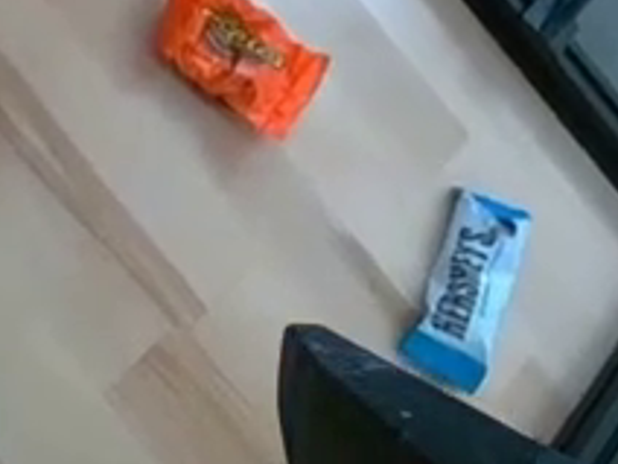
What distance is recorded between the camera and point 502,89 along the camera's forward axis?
485 mm

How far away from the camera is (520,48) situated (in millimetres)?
487

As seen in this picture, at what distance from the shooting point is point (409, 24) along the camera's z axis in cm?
46.4

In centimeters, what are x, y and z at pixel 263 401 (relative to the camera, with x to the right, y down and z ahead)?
(-1.8, 6.4, 37.1)

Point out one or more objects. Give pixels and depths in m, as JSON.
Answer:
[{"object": "orange-red candy", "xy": [243, 45], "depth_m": 0.390}, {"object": "light blue candy", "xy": [467, 287], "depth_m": 0.420}]

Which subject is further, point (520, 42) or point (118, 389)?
point (520, 42)

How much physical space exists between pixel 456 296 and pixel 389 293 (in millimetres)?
26

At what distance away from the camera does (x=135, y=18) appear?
1.256ft

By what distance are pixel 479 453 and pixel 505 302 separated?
13.98 inches

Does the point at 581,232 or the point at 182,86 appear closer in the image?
the point at 182,86

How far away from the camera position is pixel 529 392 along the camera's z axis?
445mm

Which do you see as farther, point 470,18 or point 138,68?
point 470,18

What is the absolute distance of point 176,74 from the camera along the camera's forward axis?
386mm

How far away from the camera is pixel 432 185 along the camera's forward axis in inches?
17.55

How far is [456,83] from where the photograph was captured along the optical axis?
470 mm

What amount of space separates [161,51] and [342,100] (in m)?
0.089

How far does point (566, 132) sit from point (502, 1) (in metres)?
0.072

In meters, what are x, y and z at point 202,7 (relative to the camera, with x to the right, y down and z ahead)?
(-0.043, -0.091, 0.382)
